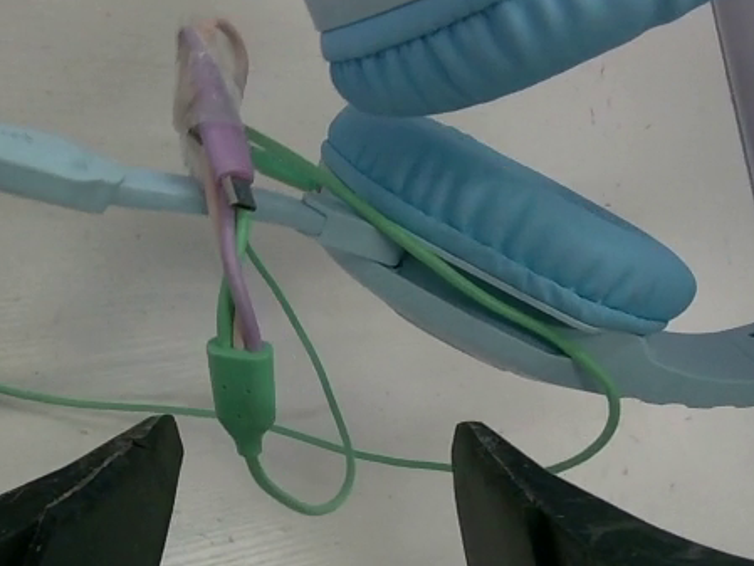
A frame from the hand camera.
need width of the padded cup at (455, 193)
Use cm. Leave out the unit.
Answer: 2.7
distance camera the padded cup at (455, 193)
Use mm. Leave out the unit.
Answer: 155
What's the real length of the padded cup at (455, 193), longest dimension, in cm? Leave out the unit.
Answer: 10.3
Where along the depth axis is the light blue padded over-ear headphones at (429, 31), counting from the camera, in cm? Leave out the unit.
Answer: 12.1
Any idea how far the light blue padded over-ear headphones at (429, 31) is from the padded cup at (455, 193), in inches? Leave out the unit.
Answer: 1.6
